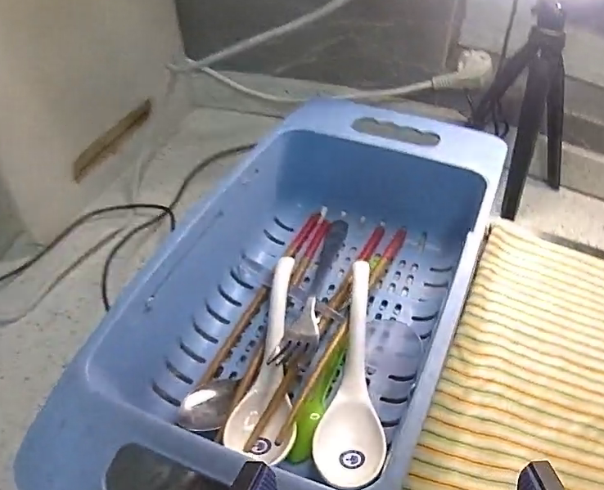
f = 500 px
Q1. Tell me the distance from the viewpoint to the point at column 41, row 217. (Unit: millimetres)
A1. ~417 millimetres

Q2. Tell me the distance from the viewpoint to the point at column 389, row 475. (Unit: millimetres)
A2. ~193 millimetres

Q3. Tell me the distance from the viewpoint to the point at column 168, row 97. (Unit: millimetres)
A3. ~559 millimetres

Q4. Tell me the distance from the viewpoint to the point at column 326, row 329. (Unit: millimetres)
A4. ~329 millimetres

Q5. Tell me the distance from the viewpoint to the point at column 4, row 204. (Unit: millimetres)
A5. ~391 millimetres

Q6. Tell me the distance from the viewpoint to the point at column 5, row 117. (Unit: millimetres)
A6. ~359 millimetres

